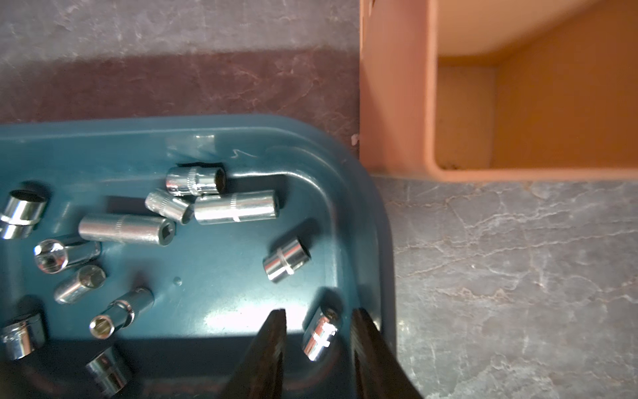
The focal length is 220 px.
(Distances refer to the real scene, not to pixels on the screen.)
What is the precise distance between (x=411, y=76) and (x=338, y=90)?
0.298 feet

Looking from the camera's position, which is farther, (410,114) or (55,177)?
(55,177)

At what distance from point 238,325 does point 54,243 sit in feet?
0.376

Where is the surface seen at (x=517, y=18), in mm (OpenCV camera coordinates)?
(83, -68, 92)

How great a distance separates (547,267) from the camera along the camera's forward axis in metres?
0.150

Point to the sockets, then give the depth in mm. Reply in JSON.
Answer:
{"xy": [235, 210], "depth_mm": 132}

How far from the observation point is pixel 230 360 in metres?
0.152

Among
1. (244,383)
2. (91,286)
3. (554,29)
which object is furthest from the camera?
(91,286)

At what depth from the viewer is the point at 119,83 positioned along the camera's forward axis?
0.477 feet

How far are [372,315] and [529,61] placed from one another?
0.139 meters

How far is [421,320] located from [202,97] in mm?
201

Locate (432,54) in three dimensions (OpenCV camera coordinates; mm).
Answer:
(27, -30, 51)

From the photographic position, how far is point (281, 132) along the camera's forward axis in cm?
8.0

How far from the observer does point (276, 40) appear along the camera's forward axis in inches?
5.63

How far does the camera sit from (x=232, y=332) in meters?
0.151

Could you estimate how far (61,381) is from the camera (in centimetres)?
15.1

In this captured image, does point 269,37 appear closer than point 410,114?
No

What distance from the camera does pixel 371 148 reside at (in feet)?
0.356
